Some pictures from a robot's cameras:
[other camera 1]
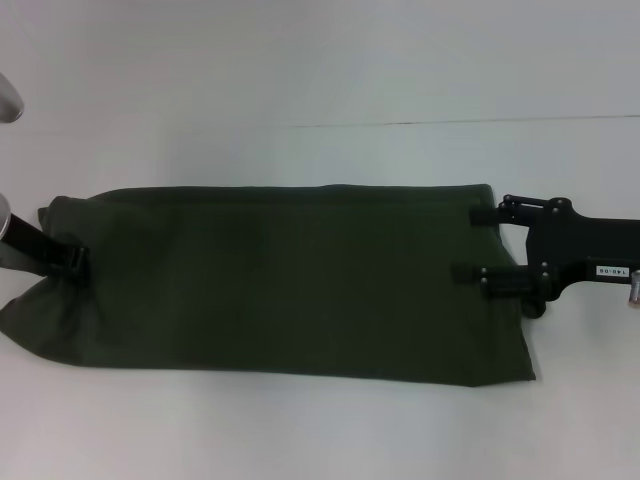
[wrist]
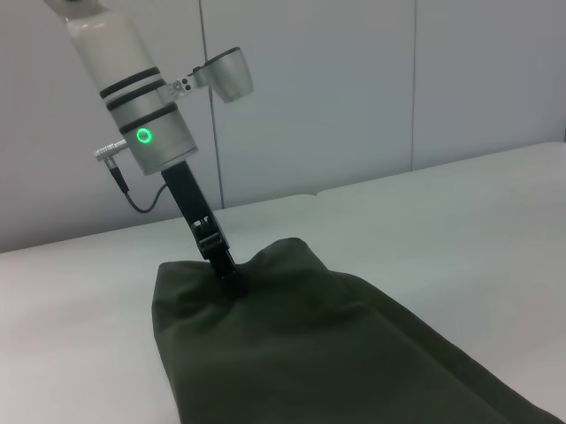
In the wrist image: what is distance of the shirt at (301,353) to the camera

~0.476 m

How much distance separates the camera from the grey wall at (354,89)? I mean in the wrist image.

~0.941 m

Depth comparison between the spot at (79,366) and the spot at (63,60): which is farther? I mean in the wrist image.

the spot at (63,60)

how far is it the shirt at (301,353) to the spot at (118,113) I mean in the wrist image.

~0.268 m

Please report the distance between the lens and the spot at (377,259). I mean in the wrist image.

~0.660 m

